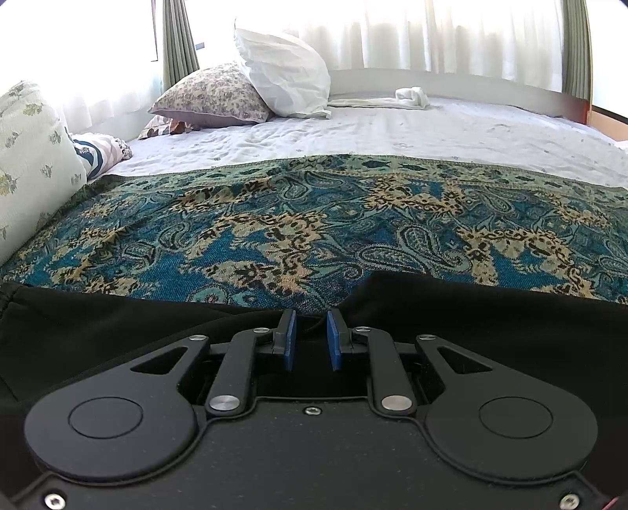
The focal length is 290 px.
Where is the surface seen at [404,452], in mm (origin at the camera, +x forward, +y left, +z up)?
(44, -18, -39)

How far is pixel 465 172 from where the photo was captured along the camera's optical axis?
341 mm

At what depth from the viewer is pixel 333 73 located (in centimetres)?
124.9

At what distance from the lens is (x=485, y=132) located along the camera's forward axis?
57.1 cm

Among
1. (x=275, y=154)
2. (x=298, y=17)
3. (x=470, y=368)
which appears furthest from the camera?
(x=298, y=17)

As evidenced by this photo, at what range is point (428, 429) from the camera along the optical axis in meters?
0.048

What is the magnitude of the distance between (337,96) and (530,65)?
1.069 meters

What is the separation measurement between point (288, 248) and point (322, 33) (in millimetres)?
1407

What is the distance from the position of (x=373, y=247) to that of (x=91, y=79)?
1394mm

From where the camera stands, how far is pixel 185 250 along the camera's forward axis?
236mm

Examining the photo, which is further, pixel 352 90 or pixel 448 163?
pixel 352 90

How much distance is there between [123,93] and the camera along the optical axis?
1.044 meters

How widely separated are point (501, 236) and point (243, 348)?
0.225m

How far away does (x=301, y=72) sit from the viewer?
2.526 ft

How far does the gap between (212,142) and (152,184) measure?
27.0 centimetres

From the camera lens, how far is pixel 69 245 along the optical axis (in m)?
0.271

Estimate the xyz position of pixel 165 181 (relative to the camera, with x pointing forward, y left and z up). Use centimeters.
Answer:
(41.5, 23.4, 10.4)

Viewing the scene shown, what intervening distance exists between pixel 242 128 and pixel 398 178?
0.591m

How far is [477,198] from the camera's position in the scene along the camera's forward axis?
0.275 meters

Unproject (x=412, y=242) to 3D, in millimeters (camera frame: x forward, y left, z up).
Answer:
(216, -77, 4)

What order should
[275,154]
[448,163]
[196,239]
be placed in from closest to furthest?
[196,239], [448,163], [275,154]

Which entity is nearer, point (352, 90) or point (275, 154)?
point (275, 154)
